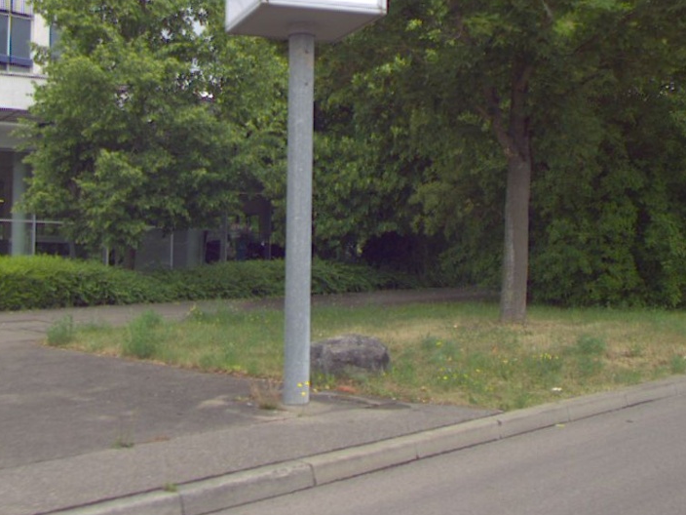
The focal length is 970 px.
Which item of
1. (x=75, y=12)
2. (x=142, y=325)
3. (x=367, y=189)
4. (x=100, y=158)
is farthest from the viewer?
(x=367, y=189)

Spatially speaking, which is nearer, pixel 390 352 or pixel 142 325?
pixel 390 352

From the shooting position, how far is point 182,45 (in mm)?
19648

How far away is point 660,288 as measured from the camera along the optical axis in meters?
17.3

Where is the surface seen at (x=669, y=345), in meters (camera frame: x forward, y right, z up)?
(11.90, 3.62, -0.94)

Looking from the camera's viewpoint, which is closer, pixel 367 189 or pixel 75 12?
pixel 75 12

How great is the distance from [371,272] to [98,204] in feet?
26.1

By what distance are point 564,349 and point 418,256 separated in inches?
600

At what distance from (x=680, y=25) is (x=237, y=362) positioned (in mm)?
7849

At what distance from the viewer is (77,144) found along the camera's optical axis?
19039 millimetres

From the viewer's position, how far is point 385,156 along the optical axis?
78.1 feet

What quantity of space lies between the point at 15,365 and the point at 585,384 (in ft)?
16.9

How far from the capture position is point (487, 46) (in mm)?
12406

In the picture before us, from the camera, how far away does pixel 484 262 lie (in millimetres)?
19057

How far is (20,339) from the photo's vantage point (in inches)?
448

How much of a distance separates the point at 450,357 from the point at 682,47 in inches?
220

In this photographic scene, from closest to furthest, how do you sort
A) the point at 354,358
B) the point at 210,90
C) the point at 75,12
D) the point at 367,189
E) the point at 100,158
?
the point at 354,358
the point at 100,158
the point at 75,12
the point at 210,90
the point at 367,189

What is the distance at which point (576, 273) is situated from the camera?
58.4ft

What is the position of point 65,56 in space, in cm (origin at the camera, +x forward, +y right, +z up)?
(1753, -520, 364)

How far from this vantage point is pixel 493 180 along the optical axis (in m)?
18.3

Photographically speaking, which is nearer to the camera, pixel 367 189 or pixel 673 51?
pixel 673 51

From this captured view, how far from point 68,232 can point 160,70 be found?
478cm

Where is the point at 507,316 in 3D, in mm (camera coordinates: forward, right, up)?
(13098, 2043, -725)
